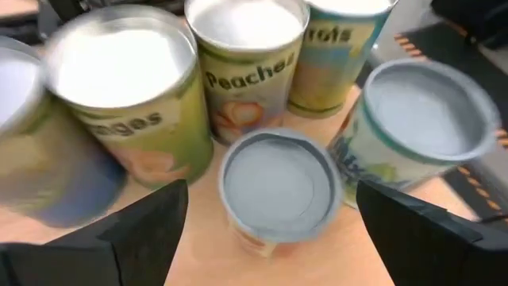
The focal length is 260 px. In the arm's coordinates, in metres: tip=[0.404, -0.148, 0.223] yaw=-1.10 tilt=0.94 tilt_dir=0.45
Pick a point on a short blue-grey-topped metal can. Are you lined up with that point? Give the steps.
Short blue-grey-topped metal can: pixel (278, 187)
Going straight down, the gripper lands at: (271, 208)
Error right in the image ≈ 0.004 m
Error up in the image ≈ 0.012 m
Image right, in the arm's axes = (cos(yaw), sin(yaw)) = (cos(-1.10), sin(-1.10)) = (0.454, -0.891)
Image up, in the arm's axes = (-sin(yaw), cos(yaw)) = (0.891, 0.454)
Move = error right × image right + error up × image up = 0.004 × (0.454, -0.891) + 0.012 × (0.891, 0.454) = (0.013, 0.002) m
New position = tip + move = (0.404, -0.148) + (0.013, 0.002) = (0.417, -0.146) m
Length of the move = √(0.013² + 0.002²) = 0.013 m
Lined up (within 0.02 m)? 0.013 < 0.02, so yes
